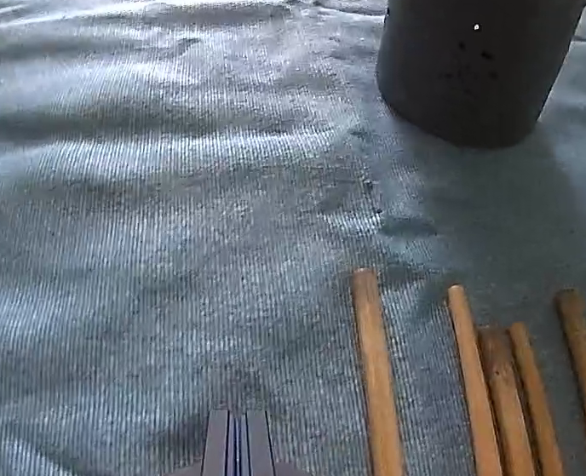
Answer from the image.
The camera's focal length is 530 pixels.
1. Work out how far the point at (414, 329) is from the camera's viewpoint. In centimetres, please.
Around 15.1 centimetres.
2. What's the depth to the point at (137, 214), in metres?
Its depth is about 0.164 metres.
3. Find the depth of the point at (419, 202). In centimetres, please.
Its depth is about 18.2 centimetres.
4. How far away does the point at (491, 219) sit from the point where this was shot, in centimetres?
Depth: 18.3 centimetres.
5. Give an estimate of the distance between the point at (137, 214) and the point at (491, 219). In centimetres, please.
About 12.4 centimetres.
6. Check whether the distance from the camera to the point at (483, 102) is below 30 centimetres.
Yep
